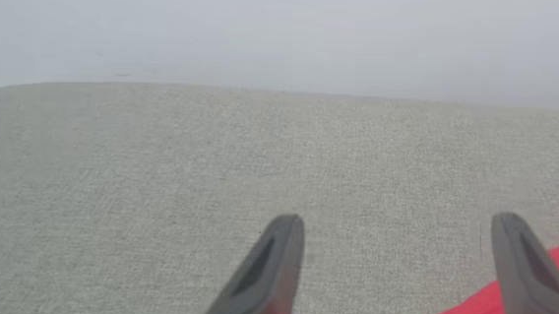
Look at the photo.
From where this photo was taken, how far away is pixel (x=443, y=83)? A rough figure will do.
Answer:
60 centimetres
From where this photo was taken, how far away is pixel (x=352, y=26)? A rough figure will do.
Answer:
59 centimetres
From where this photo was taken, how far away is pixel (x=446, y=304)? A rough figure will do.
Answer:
23 centimetres
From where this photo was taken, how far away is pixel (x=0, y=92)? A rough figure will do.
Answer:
50 centimetres
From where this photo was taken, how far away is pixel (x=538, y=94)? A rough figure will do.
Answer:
58 centimetres
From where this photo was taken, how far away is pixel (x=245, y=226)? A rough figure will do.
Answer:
30 centimetres
